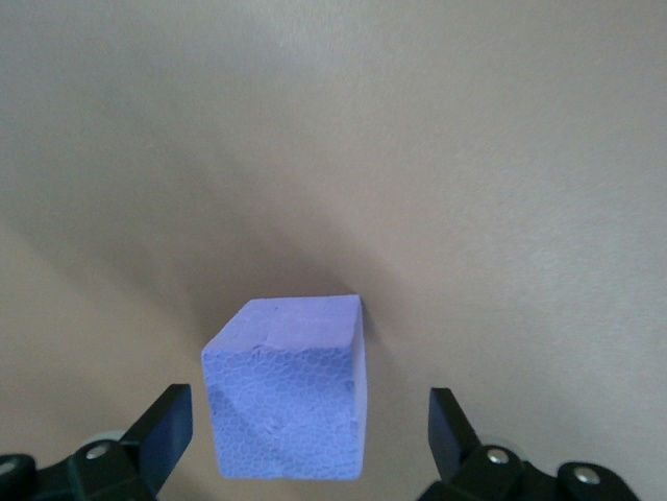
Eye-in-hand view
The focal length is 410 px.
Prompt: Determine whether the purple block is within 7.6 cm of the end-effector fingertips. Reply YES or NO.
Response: YES

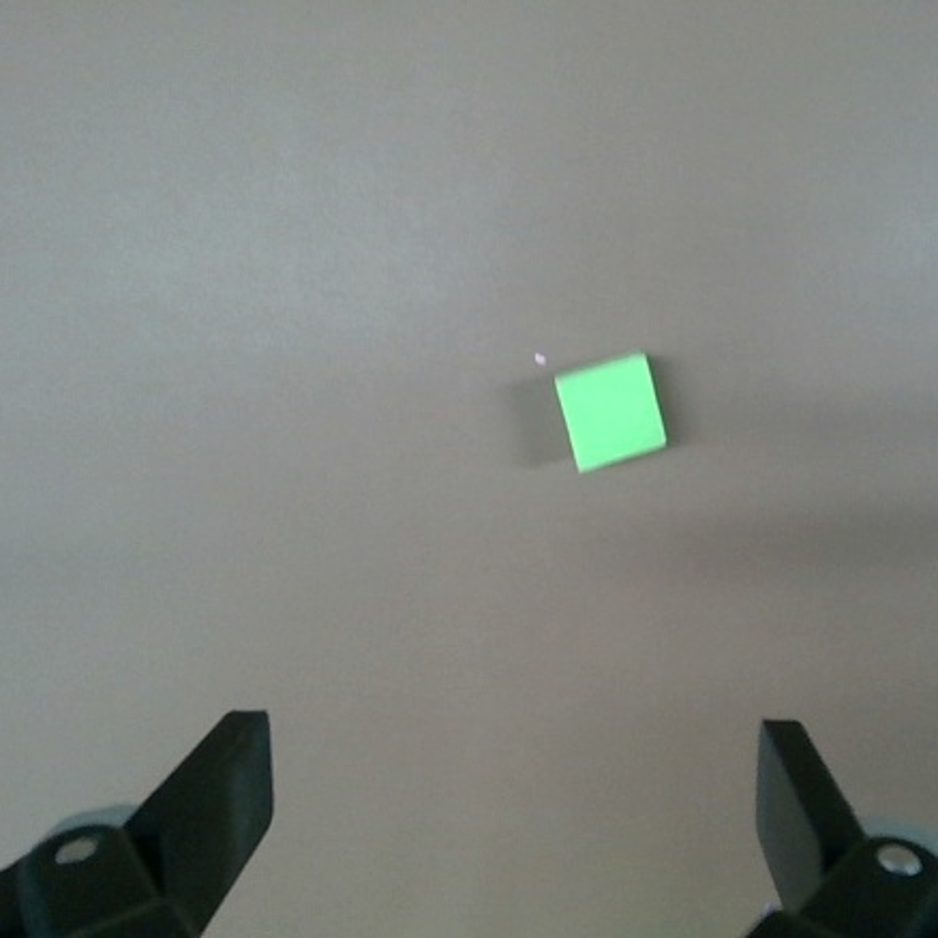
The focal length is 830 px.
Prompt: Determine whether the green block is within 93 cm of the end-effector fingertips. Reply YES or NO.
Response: YES

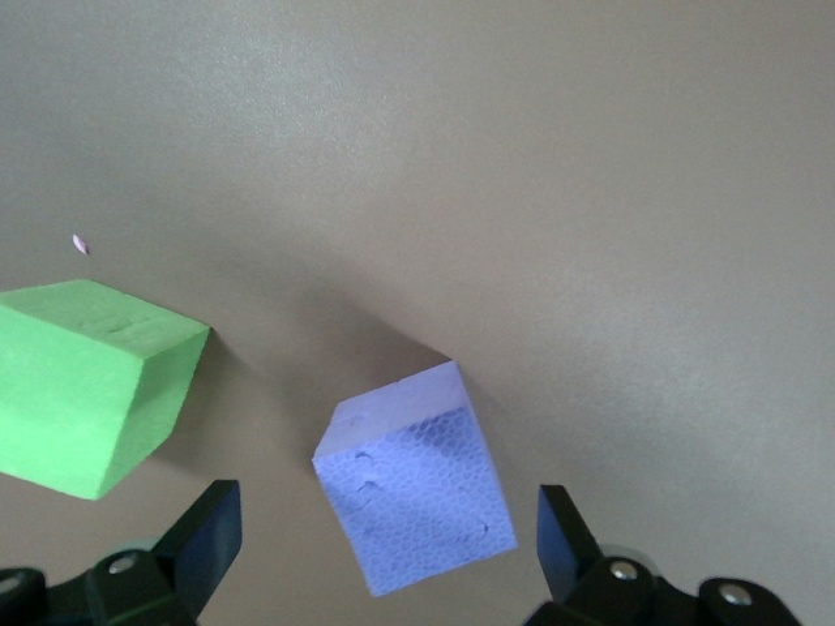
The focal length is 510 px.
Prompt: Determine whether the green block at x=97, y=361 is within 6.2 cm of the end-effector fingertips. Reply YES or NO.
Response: NO

